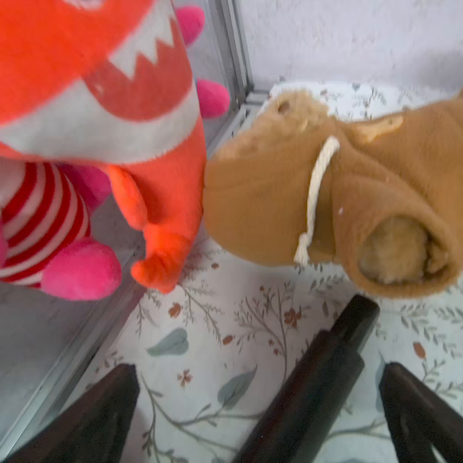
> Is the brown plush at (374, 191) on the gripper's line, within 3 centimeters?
no
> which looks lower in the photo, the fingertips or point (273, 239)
In the photo, the fingertips appear lower than point (273, 239).
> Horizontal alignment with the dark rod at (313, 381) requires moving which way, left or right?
Right, as far as I can tell.
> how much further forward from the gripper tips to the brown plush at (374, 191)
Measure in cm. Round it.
4 centimeters from the fingertips.
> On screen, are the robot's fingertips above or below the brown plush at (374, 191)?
In the image, the robot's fingertips are below the brown plush at (374, 191).
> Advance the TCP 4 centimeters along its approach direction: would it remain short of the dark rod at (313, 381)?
no
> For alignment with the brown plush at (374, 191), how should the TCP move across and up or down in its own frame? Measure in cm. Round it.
It's 4 centimeters right and 5 centimeters up.
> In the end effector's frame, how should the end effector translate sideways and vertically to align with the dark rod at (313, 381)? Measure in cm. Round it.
It's 2 centimeters right and 4 centimeters down.
